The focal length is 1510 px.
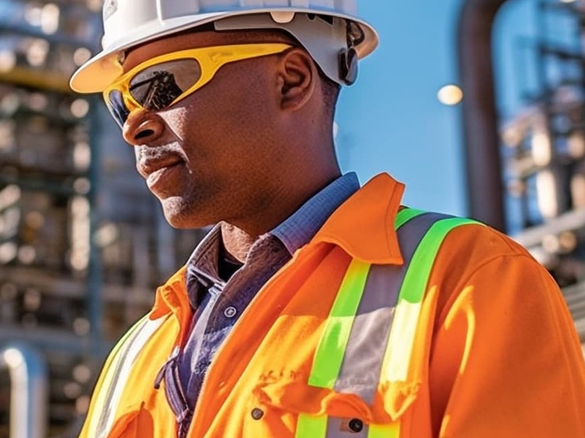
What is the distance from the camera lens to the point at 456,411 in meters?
1.46

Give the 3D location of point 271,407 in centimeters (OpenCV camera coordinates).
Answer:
(-2, 20, 156)

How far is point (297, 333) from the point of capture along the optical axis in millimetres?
1631

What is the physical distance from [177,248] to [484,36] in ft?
11.9

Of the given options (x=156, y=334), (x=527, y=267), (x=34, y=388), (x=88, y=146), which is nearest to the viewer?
(x=527, y=267)

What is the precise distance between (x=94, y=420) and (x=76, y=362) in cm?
1153

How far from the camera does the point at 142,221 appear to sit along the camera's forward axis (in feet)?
49.5

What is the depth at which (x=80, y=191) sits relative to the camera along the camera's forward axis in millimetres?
14064

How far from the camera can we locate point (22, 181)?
1363cm

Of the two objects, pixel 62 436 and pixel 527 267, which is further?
pixel 62 436

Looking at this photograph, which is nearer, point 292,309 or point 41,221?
point 292,309

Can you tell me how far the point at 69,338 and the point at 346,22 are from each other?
1172cm

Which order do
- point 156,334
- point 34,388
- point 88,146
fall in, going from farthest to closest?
point 88,146 > point 34,388 > point 156,334

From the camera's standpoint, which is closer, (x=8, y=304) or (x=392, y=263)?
(x=392, y=263)

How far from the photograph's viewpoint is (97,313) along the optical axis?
43.6ft

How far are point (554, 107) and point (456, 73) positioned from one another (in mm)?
3075

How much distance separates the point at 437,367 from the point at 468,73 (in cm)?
1332

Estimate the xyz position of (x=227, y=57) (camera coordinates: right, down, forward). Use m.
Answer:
(-0.08, -0.19, 1.79)

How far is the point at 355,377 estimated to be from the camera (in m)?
1.55

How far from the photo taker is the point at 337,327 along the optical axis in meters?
1.61

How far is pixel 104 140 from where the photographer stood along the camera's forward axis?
14.9 metres

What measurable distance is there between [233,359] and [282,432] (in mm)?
147

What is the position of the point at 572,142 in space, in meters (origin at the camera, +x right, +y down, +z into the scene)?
(3.16, -0.87, 17.43)
